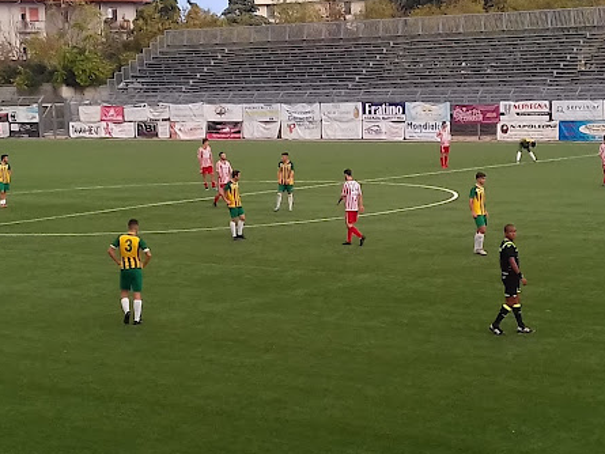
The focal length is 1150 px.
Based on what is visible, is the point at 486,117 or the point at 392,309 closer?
the point at 392,309

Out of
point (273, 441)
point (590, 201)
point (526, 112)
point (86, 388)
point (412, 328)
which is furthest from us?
point (526, 112)

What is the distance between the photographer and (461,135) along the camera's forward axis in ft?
215

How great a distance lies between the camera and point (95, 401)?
1354 cm

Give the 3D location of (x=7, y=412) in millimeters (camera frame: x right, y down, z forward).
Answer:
(-3369, 2121, 13192)

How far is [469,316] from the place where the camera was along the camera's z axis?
17.7 m

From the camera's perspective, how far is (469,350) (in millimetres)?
15533

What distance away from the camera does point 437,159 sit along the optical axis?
166 ft

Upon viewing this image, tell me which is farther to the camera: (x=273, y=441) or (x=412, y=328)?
(x=412, y=328)

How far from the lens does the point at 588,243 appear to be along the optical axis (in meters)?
24.4

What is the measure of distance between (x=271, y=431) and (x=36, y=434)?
8.27ft

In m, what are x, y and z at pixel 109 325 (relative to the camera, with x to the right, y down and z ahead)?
(-2.98, 1.52, 17.79)

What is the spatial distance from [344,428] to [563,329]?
5537 millimetres

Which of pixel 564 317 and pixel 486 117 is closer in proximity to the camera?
pixel 564 317

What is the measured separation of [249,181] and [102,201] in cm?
731

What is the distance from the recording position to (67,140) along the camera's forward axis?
75259 millimetres

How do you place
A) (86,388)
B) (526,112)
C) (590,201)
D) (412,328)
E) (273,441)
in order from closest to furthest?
(273,441) < (86,388) < (412,328) < (590,201) < (526,112)

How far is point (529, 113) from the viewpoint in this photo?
62339mm

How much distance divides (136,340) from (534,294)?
6768 millimetres

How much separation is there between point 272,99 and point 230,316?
57.7 meters

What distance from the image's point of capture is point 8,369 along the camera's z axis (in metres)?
15.1

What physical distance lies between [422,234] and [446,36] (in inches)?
2108

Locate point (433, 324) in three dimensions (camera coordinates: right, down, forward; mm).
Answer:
(1960, 1460, 17201)
